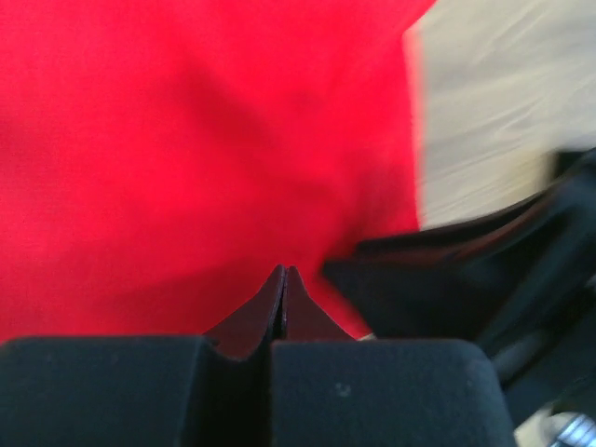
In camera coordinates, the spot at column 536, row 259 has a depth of 111 millimeters.
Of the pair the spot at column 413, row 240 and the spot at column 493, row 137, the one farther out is the spot at column 493, row 137.
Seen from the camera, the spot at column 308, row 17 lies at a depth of 180 millimeters.
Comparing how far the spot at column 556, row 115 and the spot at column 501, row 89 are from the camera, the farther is the spot at column 556, row 115.
